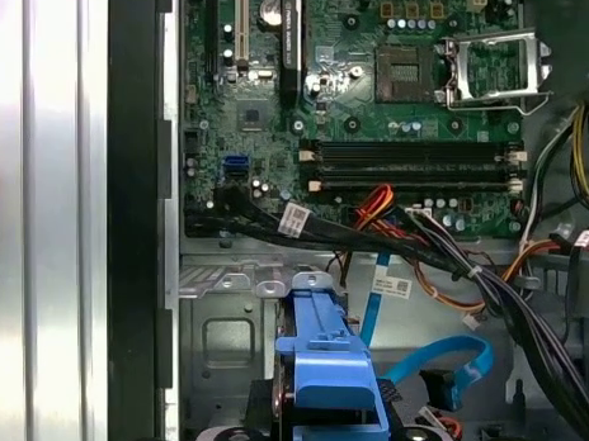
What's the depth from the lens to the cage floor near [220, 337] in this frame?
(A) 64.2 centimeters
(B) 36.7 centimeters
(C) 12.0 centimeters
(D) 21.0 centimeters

(B) 36.7 centimeters

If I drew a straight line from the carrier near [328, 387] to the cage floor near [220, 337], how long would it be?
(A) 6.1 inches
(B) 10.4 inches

(B) 10.4 inches

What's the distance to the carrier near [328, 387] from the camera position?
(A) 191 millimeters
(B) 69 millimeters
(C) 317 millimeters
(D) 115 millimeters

(D) 115 millimeters

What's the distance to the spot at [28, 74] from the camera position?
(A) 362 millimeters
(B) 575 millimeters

(A) 362 millimeters

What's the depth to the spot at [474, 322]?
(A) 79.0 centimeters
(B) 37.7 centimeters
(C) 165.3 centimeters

(B) 37.7 centimeters

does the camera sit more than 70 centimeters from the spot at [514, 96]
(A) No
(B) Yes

(A) No

